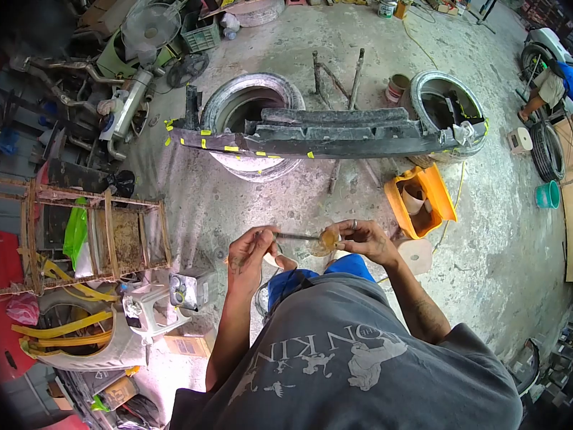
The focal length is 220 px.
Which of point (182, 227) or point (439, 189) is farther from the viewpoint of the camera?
point (182, 227)

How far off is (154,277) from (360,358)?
6.542 ft

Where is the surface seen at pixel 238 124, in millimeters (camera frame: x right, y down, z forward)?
(-391, -735, 1650)

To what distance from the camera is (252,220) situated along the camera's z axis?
1.523 meters

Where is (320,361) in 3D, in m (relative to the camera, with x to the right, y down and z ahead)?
(0.041, 0.183, 0.228)

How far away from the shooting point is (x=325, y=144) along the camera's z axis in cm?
77.1

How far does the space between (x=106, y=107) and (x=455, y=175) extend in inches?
119.26

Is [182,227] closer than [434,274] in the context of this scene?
No

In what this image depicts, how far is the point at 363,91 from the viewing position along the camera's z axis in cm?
148.8

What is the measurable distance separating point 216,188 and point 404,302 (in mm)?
1483

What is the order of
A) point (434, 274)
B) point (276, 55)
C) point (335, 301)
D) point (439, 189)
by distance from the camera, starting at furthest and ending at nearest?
point (276, 55), point (434, 274), point (439, 189), point (335, 301)

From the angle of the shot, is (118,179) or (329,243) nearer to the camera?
(329,243)

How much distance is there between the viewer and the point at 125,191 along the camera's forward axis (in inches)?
64.54

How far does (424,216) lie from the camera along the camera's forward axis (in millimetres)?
1261

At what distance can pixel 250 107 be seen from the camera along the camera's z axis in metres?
1.529

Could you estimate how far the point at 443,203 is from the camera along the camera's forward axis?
1054 millimetres

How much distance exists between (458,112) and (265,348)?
1.596 m

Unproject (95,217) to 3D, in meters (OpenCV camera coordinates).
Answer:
(-1.427, 0.019, 1.179)

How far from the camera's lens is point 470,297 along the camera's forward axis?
1.227m

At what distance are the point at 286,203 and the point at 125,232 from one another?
134.5cm

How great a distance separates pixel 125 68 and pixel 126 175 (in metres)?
1.192

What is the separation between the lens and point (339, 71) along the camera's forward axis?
151.0cm

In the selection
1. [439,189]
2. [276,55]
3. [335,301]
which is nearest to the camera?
[335,301]
